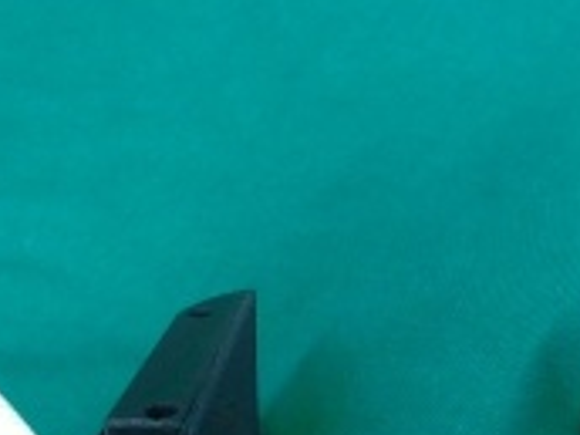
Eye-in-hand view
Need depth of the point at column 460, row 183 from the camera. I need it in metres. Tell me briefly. The depth is 0.111 m.
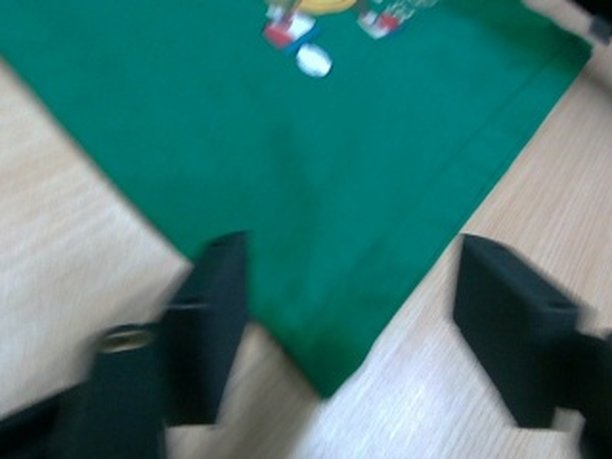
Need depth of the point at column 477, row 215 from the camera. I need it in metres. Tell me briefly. The depth is 0.186 m.
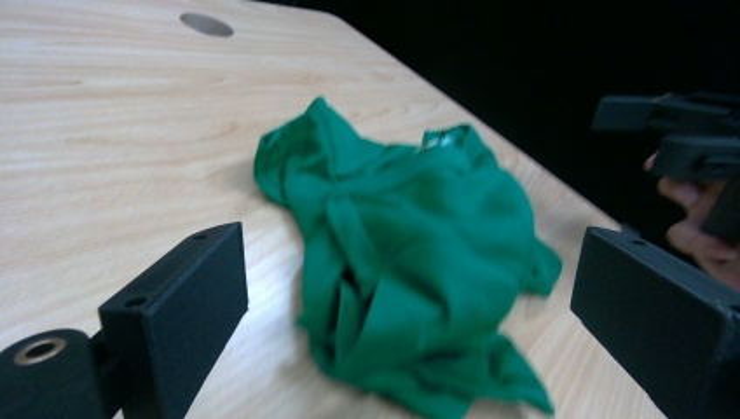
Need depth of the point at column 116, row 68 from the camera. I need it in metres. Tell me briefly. The depth is 0.260 m.
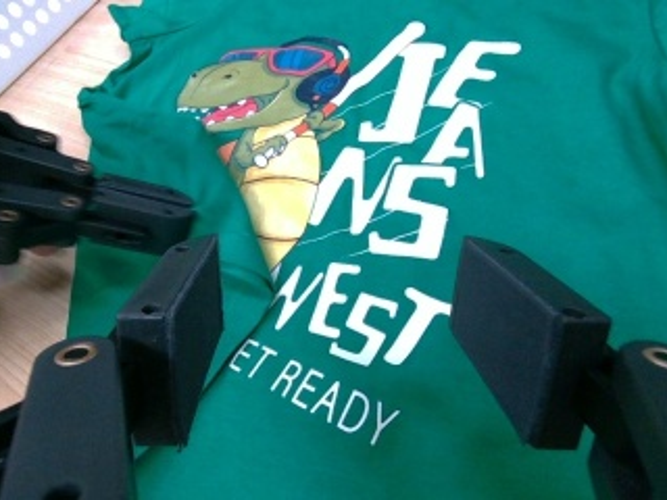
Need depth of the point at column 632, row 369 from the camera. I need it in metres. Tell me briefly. The depth is 0.066 m.
